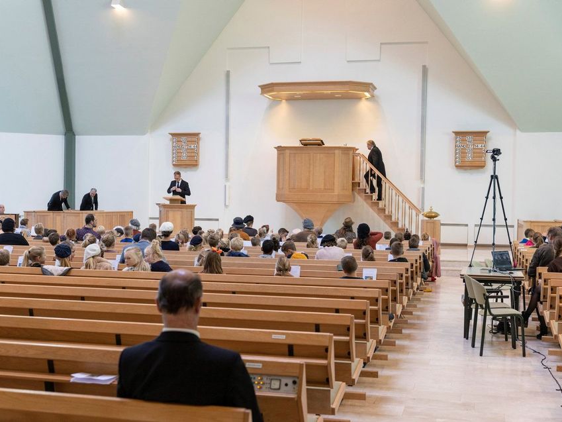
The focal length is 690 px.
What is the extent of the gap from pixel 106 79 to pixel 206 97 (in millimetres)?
2286

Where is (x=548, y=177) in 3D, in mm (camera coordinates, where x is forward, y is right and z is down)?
(14047, 5375, -679)

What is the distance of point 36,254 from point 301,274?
2286 mm

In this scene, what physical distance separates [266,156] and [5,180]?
585 centimetres

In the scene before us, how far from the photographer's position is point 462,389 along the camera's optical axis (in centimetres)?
481

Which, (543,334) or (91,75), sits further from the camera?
(91,75)

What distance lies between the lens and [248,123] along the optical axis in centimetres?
1539

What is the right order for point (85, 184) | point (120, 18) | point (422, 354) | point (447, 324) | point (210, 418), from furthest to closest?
point (85, 184) > point (120, 18) > point (447, 324) > point (422, 354) > point (210, 418)

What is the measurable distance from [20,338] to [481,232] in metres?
12.1

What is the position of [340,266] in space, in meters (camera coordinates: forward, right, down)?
(6.42, 0.55, 0.52)

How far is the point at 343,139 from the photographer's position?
1494 cm

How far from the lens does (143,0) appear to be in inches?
516

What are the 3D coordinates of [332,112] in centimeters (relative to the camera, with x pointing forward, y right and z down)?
(1501, 112, -214)

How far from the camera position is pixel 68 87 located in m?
14.8

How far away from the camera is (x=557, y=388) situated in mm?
4922

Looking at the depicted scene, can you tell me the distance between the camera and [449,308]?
8.30 meters

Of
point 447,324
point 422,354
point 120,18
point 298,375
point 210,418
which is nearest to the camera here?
point 210,418

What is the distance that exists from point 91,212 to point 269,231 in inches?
148

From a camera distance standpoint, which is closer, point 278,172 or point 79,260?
point 79,260

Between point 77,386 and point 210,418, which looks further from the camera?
point 77,386

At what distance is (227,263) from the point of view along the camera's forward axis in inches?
273

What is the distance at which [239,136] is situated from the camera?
15.4 metres

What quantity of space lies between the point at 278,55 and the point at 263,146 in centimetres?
202
